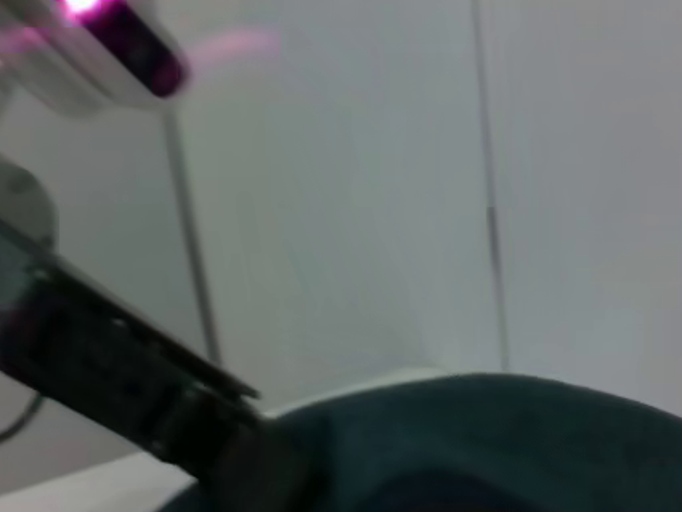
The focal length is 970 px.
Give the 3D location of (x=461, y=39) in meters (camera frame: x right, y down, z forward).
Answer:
(0.073, -0.131, 0.600)

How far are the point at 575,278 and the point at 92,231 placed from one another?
93.1 cm

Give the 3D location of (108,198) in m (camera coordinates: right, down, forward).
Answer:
(-0.326, -0.081, 1.353)

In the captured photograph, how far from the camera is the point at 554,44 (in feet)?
1.726

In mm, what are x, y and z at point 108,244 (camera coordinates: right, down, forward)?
(-333, -16, 1376)

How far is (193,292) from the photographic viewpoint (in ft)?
4.762

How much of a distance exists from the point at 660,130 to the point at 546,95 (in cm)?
8.2

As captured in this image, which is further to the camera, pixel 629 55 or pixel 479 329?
pixel 479 329

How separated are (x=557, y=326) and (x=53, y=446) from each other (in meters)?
1.095

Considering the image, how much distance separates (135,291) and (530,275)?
914 mm

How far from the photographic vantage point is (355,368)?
92.5 centimetres

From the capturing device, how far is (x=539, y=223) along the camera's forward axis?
577mm

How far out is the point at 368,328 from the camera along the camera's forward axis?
34.06 inches

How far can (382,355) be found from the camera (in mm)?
862

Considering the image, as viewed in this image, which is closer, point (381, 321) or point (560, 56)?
point (560, 56)

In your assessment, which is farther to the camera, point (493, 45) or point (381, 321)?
point (381, 321)

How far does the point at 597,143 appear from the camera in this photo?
519mm

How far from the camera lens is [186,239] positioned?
4.608 ft

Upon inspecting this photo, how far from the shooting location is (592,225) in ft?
1.761

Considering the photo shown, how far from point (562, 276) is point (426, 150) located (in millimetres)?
144

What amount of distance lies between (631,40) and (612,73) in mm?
22
